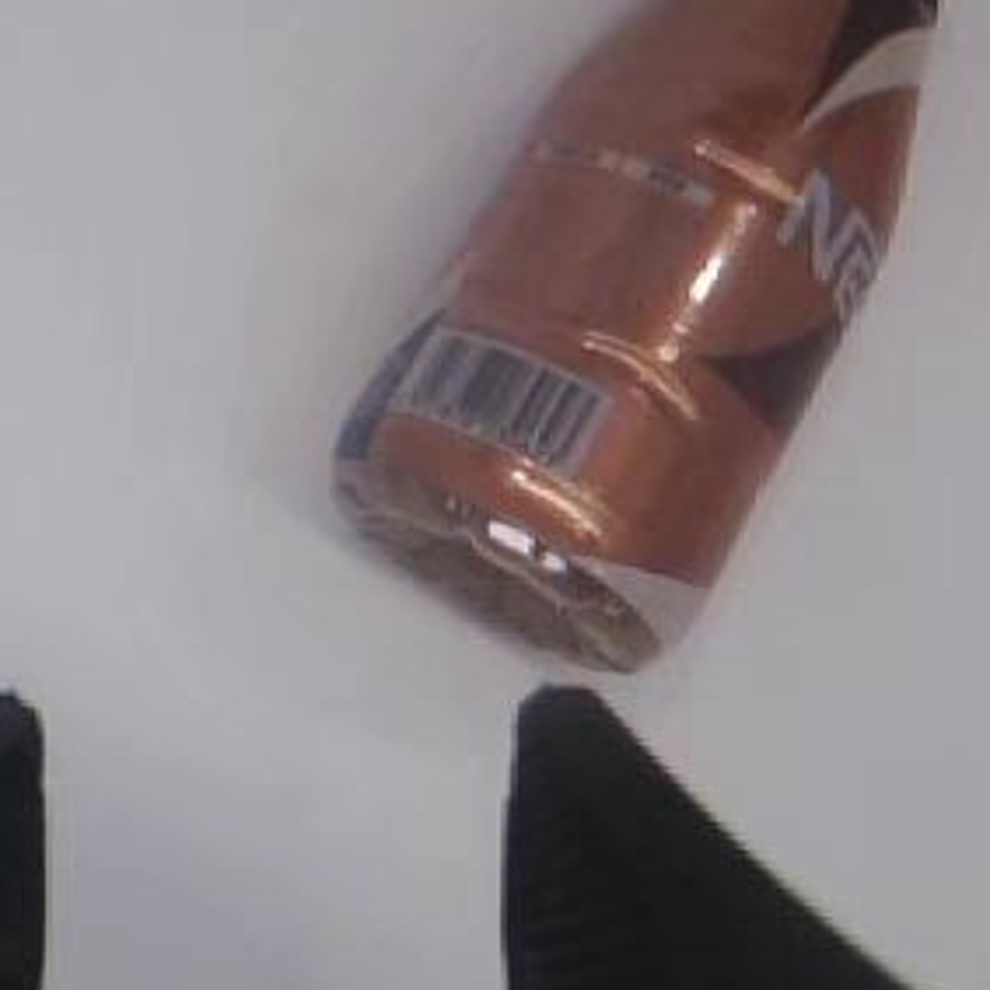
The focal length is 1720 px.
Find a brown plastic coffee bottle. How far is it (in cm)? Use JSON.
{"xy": [568, 439], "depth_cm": 22.8}
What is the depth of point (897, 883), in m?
0.270
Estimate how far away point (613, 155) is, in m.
0.242
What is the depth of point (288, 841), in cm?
26.8
